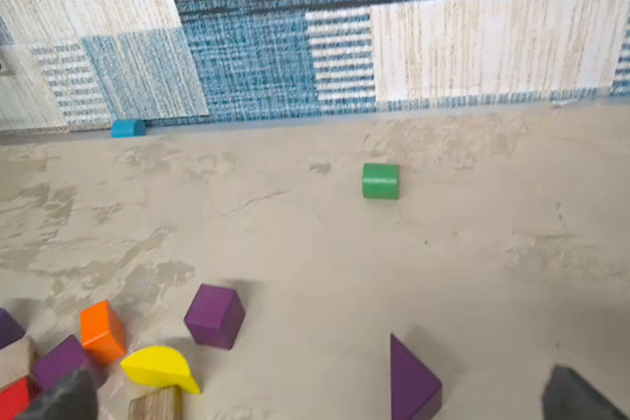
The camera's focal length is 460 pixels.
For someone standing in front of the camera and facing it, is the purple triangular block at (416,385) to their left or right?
Left
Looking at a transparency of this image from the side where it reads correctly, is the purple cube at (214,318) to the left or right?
Left
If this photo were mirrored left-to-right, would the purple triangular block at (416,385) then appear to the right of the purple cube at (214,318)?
No
